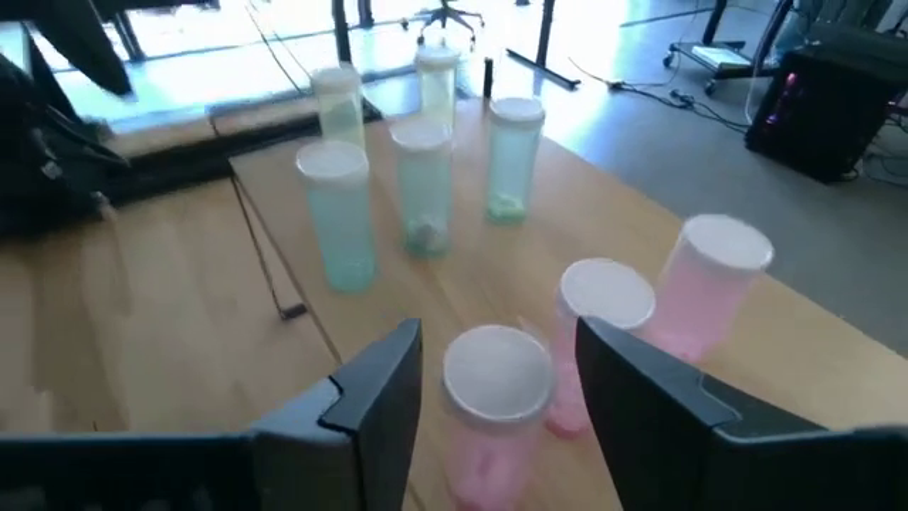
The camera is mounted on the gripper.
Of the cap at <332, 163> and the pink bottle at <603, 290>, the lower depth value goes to the pink bottle.
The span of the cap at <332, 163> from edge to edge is 2.6 centimeters.
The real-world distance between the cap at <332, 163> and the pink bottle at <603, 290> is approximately 10.7 centimeters.
